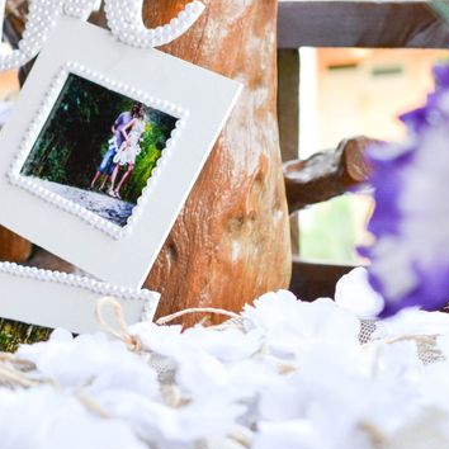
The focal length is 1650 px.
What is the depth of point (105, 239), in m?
1.41
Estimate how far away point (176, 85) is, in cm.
140.8
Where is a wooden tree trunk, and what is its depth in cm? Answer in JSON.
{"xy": [246, 149], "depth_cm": 146.0}
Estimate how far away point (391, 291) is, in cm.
84.1
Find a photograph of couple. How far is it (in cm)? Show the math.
Position in the image: (99, 149)
Endpoints: (23, 175), (171, 116)
Apparent size = sqrt((171 - 23)^2 + (175 - 116)^2) = 159 px
True size: about 13.8 cm
Distance from the camera = focal length * true size / apparent size = 1650 * 13.8 / 159 = 143.2 cm
